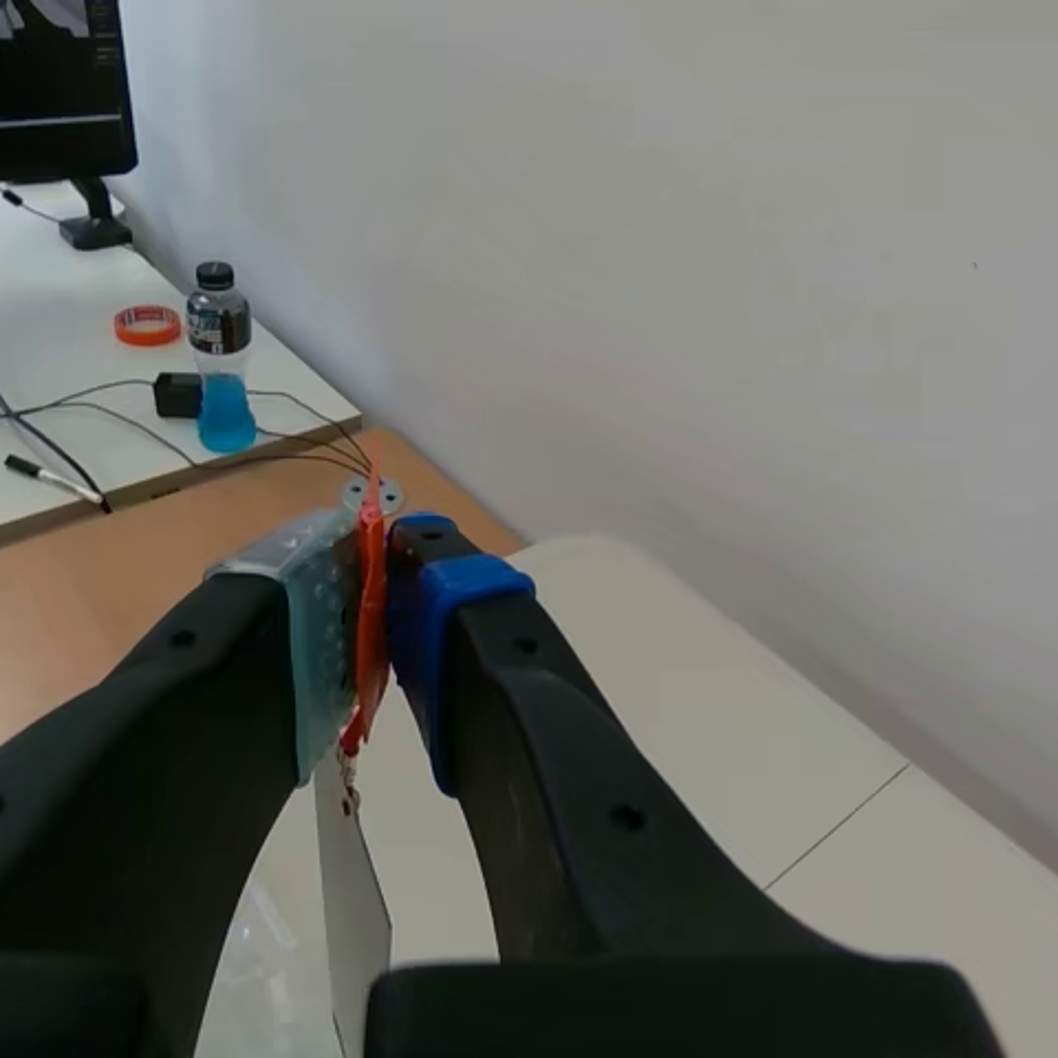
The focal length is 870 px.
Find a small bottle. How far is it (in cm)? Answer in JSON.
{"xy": [217, 309], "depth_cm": 94.4}
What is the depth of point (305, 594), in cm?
10.6
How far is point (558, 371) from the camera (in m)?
0.84
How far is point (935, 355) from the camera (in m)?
0.55
